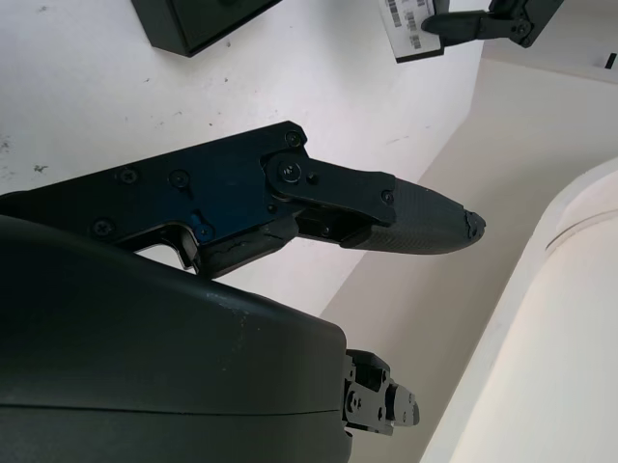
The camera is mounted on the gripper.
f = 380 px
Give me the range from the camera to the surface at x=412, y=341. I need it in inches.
36 in
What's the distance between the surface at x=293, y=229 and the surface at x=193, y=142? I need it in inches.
9 in
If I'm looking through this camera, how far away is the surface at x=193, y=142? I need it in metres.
0.29 m
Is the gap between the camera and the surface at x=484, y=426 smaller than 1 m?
yes
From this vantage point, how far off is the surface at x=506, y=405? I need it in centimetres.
75 cm
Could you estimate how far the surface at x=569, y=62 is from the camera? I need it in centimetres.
130 cm
